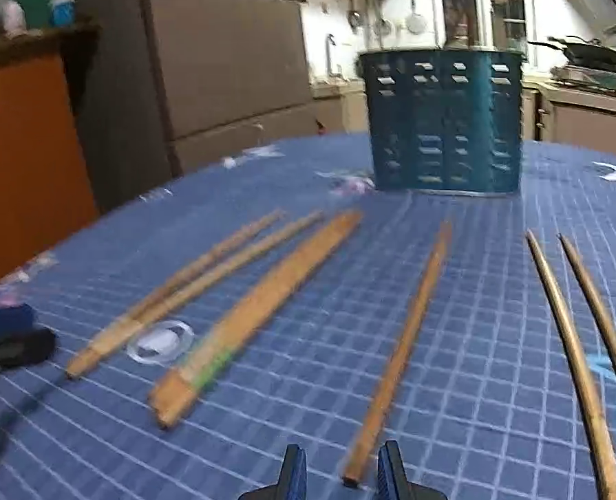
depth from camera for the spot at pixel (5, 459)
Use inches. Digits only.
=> 5.7
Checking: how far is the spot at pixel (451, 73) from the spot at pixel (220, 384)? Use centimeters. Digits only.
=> 31.2
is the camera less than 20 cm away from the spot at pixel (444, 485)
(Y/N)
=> Y
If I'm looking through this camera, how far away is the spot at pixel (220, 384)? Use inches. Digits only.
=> 6.9
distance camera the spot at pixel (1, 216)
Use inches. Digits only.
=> 29.3
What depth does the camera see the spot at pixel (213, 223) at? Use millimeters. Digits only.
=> 391
